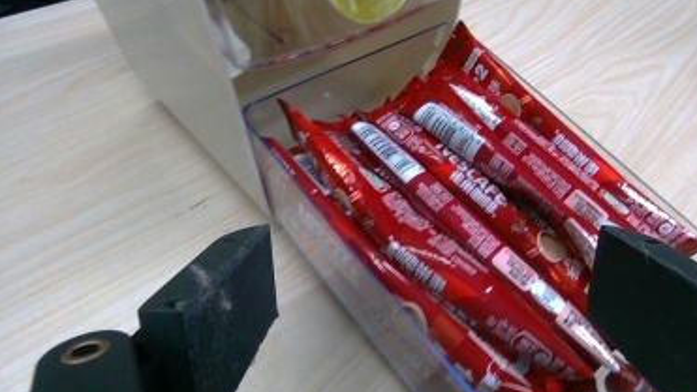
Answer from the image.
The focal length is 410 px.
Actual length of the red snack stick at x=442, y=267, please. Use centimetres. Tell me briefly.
About 11.3 centimeters.

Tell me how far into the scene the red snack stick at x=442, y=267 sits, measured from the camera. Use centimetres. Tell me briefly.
Looks like 13.3 centimeters.

